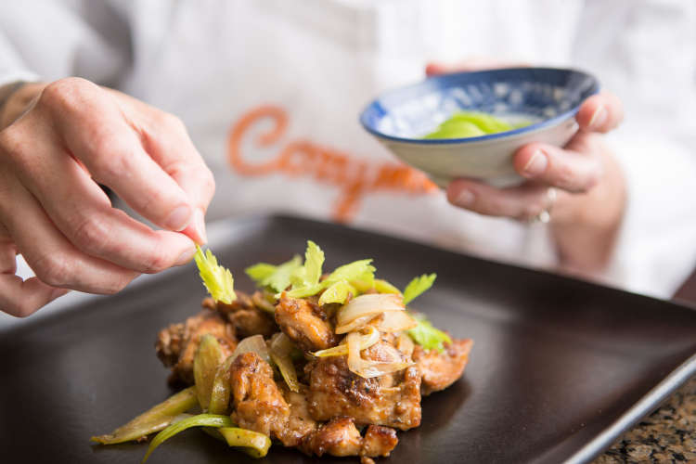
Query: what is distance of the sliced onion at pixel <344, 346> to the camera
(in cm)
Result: 39.5 cm.
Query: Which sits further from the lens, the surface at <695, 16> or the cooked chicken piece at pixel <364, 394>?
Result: The surface at <695, 16>.
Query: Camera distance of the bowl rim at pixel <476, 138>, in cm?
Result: 42.8 cm.
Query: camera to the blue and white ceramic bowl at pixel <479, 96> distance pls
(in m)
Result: 0.524 m.
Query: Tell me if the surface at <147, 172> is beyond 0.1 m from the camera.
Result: Yes.
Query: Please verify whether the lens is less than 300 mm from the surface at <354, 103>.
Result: No.
